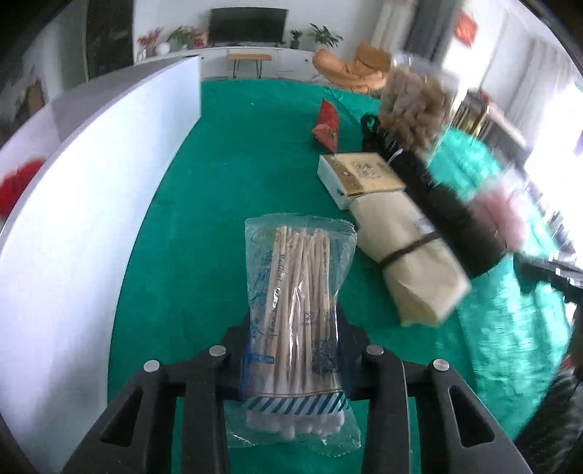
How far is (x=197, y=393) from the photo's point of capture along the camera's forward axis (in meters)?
0.054

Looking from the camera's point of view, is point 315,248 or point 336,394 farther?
point 315,248

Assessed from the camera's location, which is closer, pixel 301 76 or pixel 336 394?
pixel 336 394

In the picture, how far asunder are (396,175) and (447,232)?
90 millimetres

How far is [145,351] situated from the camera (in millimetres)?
108

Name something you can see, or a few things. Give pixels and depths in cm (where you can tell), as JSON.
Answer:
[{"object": "tissue pack", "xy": [361, 175], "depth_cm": 20.1}, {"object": "beige folded cloth", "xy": [405, 252], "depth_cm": 14.8}, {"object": "red packet", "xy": [328, 126], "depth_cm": 25.8}, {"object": "black roll", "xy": [459, 226], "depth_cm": 20.3}, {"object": "white board", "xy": [91, 204]}]

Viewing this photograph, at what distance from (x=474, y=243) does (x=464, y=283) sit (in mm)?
82

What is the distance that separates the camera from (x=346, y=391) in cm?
6.7

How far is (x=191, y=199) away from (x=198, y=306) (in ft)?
0.322

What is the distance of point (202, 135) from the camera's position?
9.53 inches

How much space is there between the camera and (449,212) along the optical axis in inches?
8.24

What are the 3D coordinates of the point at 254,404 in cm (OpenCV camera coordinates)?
(-1.5, 5.9, 7.1)

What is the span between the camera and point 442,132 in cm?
24.7

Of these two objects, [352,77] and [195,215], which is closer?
[195,215]

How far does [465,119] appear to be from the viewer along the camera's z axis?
145.6cm

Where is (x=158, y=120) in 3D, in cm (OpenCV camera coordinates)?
(-11.0, -10.6, 13.4)

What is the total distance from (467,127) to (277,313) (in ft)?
8.279

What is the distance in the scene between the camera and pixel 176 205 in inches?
6.84
